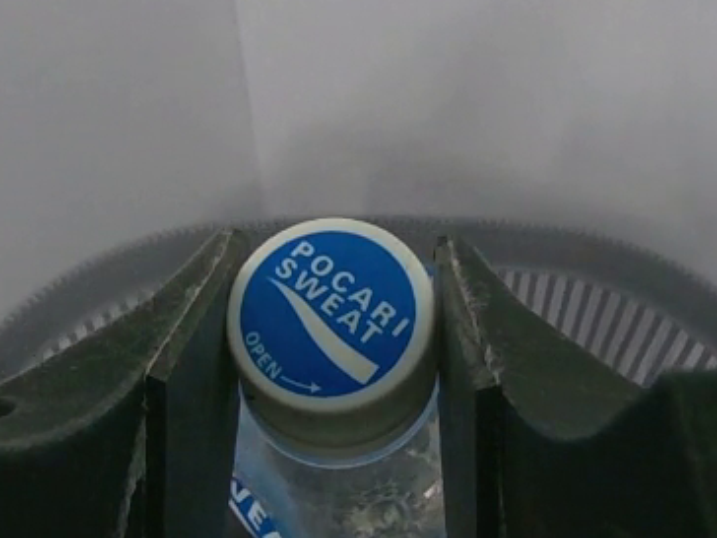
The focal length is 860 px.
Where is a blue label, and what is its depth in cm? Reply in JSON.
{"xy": [327, 308], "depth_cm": 11.9}
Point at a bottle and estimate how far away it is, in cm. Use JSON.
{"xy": [333, 497], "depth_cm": 13.4}
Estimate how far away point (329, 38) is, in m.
0.397
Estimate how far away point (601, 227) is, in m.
0.336
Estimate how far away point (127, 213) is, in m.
0.458
